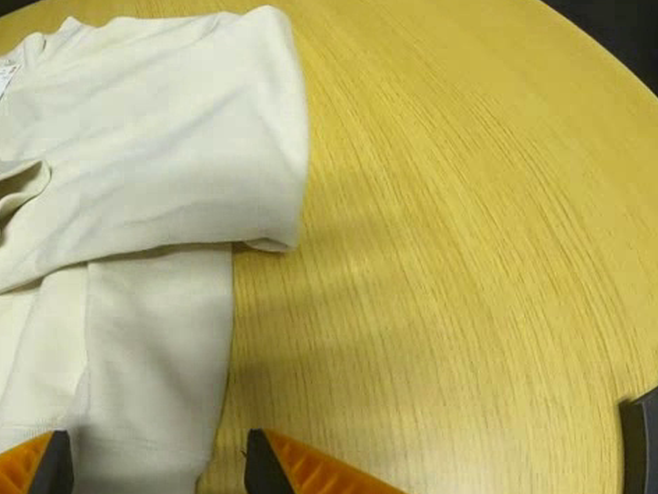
Prompt: What's the distance between the sweatshirt near 91,156 and the spot at 154,325?
Response: 14.6cm

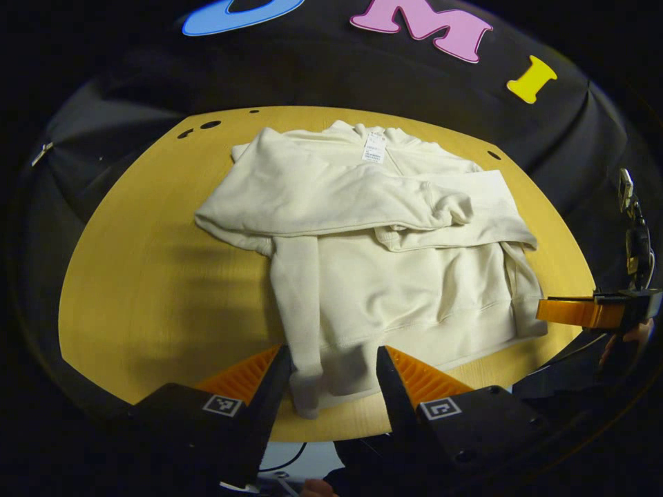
Prompt: What's the distance between the cream sweatshirt near 394,276 and the spot at 210,312?
Response: 18.2cm

